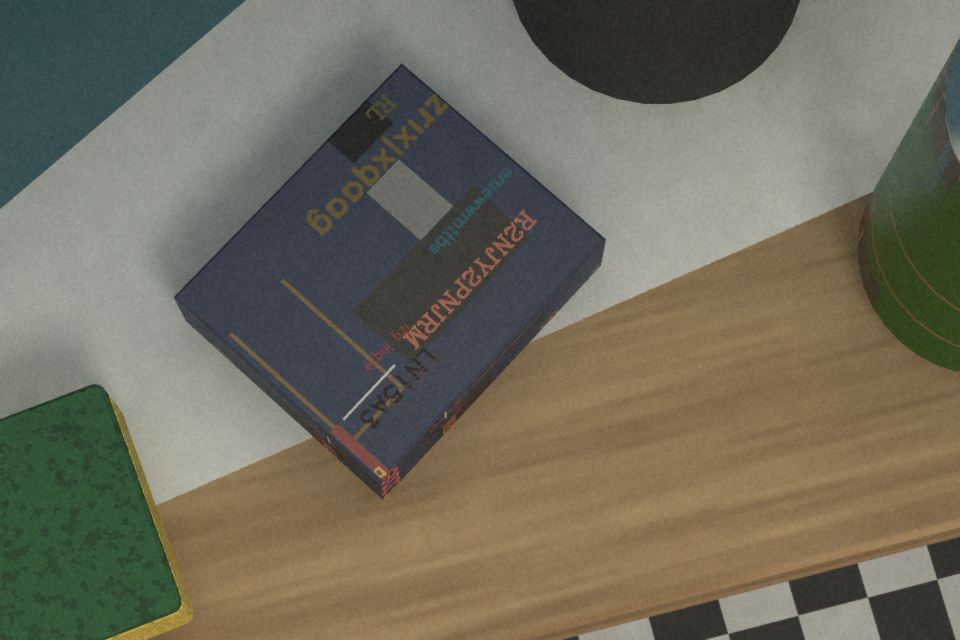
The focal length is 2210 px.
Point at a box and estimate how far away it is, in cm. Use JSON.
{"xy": [391, 279], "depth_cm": 55.7}
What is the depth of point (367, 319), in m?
0.55
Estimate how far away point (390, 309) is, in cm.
55.5
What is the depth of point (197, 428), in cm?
57.4
